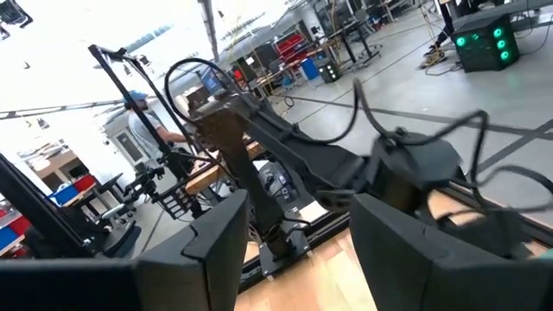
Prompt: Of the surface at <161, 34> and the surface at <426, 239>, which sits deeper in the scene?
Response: The surface at <161, 34>.

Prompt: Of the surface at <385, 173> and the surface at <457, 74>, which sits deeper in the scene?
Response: The surface at <457, 74>.

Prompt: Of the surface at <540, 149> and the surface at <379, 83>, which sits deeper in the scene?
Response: The surface at <379, 83>.

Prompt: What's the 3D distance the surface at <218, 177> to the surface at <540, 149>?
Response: 6.4 feet.

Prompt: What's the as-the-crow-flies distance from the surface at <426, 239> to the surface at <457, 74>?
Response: 12.6 feet.

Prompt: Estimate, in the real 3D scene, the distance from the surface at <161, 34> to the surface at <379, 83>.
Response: 11.8 feet.

